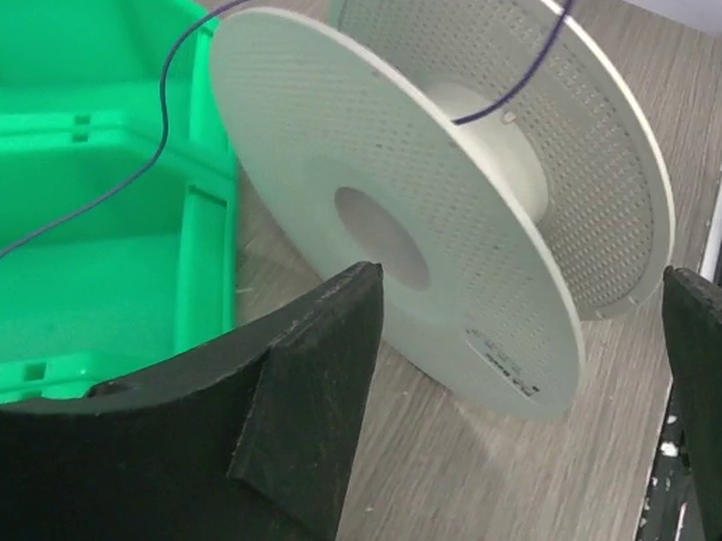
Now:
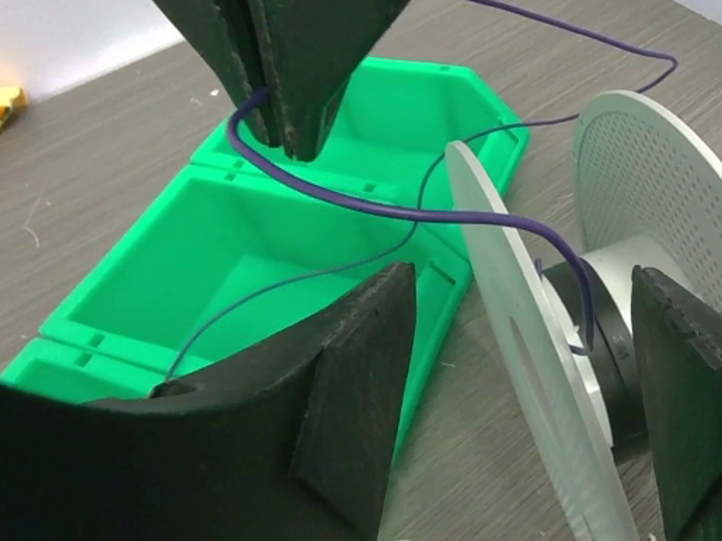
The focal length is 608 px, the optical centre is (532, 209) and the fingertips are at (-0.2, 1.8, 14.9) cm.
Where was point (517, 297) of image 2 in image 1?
[369, 152]
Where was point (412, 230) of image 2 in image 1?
[157, 155]
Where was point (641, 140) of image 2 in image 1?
out of view
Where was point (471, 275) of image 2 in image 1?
[241, 188]
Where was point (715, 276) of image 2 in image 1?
[550, 113]
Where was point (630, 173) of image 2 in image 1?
[423, 28]
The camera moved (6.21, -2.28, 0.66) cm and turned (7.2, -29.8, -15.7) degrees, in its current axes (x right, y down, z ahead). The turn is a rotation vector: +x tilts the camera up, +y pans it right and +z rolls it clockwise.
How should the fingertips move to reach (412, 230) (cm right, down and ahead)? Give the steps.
Same point in image 1: (157, 155)
Lens distortion: small
Corrected for the turn = (157, 155) rotated by (-7.2, 29.8, 15.7) degrees = (524, 190)
Shift in x = 524 - 412 = 112 px
Pixels from centre = 524 - 532 = -8 px
Depth = (focal length · move right - pixels from centre · move ahead) / shift = (608 · 6.21 - (-8) · 0.66) / 112 = (3775.68 - (-5.28)) / 112 = 3780.96 / 112 = 33.8 cm
Right of the camera = (x - centre x) · depth / focal length = (412 - 532) · 33.8 / 608 = -6.7 cm
Down from the camera = (y - centre y) · depth / focal length = (230 - 209) · 33.8 / 608 = 1.2 cm
From the fingertips = (right, down, depth) - fingertips = (-6.7, 1.2, 33.8) - (-0.2, 1.8, 14.9) = (-6.5, -0.6, 18.9) cm
If I closed now, would that point be between the fingertips? no
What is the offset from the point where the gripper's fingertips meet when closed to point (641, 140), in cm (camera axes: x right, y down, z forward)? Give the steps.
Same point in image 1: out of view, so can't triangulate
Depth ≈ 21.5 cm
Right of the camera = (x - centre x) · depth / focal length = (641 - 532) · 21.5 / 608 = 3.9 cm
Down from the camera = (y - centre y) · depth / focal length = (140 - 209) · 21.5 / 608 = -2.4 cm
From the fingertips = (right, down, depth) - fingertips = (3.9, -2.4, 21.5) - (-0.2, 1.8, 14.9) = (4.1, -4.2, 6.6) cm
If I closed now, would that point be between the fingertips? no
